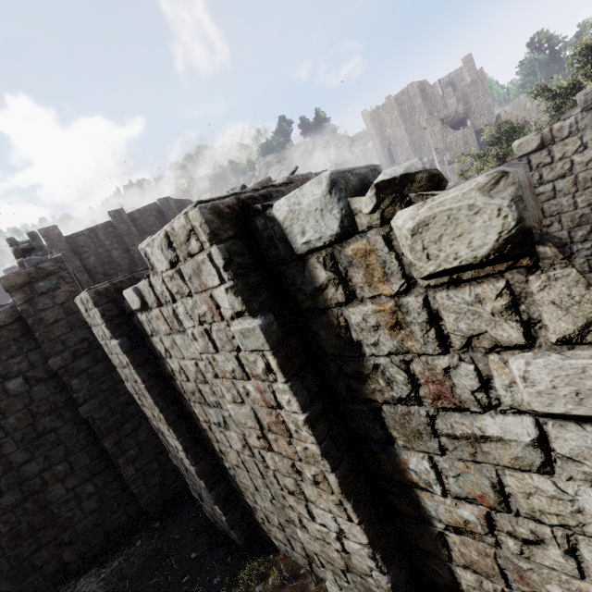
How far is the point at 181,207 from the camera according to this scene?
95.1 feet

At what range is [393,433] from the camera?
2.62 meters

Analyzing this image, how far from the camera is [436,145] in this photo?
49062 mm

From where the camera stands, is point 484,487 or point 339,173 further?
point 484,487

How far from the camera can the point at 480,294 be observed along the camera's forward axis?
1.71 m

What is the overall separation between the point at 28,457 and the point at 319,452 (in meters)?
8.64

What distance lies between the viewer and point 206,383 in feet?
15.5

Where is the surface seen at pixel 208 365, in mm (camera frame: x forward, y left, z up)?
(3412, 1008, -805)

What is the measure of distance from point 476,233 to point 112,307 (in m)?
5.95

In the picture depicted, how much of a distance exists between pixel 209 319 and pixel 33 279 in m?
7.10

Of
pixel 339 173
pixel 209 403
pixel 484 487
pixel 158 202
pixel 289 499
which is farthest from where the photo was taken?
pixel 158 202

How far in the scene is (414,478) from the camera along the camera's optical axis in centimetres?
270

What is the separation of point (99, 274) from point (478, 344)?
2918 cm

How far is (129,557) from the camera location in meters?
7.54

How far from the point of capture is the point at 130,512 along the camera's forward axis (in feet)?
27.6

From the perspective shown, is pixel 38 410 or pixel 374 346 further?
pixel 38 410

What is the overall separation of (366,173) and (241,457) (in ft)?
16.4

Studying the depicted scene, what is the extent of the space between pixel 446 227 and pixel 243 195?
1732 mm

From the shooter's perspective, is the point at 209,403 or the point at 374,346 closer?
the point at 374,346

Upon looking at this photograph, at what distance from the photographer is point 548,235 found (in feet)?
28.7

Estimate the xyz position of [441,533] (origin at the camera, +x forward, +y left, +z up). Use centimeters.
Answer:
(280, -138, -224)

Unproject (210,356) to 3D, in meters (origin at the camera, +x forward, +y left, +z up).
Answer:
(3.28, 0.95, -0.67)

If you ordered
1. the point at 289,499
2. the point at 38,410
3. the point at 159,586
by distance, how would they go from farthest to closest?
1. the point at 38,410
2. the point at 159,586
3. the point at 289,499
